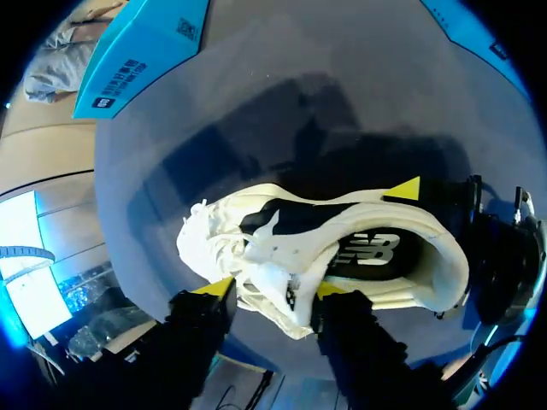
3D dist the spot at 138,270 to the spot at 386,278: 548 mm
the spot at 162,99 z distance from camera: 233 mm
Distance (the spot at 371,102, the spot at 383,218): 131 mm
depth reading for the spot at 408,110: 131 mm
